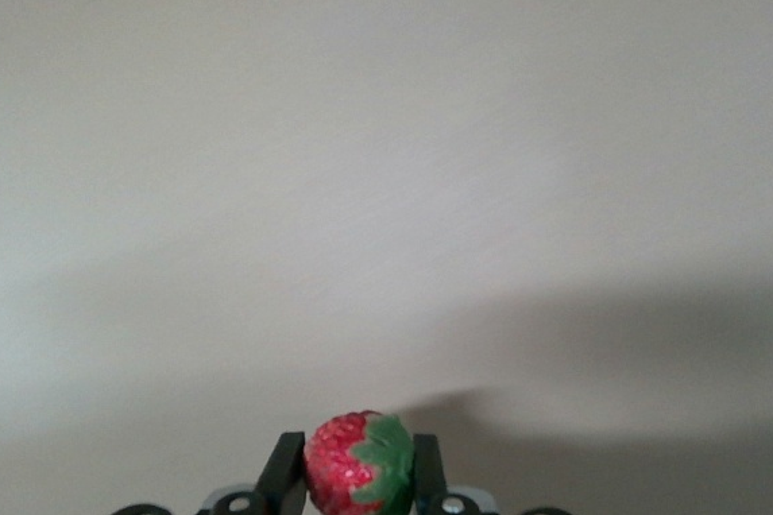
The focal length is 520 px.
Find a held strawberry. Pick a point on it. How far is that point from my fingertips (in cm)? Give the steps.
Where the fingertips would meet: pixel (361, 464), depth: about 16.4 cm
Held strawberry: pixel (356, 471), depth: about 12.4 cm
Ahead = object depth - fingertip depth = 12.4 - 16.4 = -4.0 cm
Right of the fingertips: about 0.1 cm
Down from the fingertips: about -1.3 cm
Total distance = sqrt(ahead^2 + right^2 + down^2) = sqrt((-4.0)^2 + 0.1^2 + (-1.3)^2) = 4.2 cm
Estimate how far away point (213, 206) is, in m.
0.22
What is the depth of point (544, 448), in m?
0.19
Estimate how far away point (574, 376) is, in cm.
18.4
